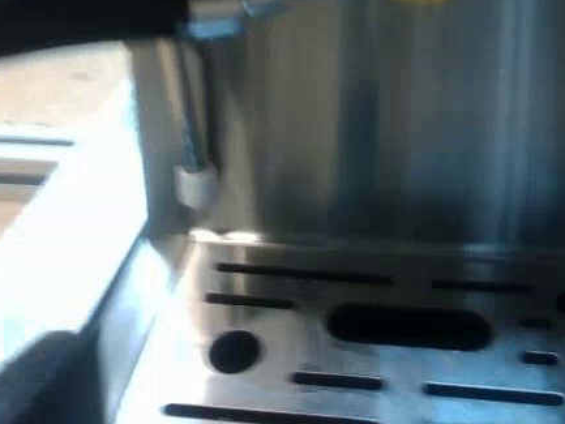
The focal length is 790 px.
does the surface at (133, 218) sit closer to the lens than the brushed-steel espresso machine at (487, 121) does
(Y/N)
N
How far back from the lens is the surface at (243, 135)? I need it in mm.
280
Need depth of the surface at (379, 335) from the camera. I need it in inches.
10.4
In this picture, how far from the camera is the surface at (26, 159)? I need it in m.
0.414
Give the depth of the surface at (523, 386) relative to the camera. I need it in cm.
24.3
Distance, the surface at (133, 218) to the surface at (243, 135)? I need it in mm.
76
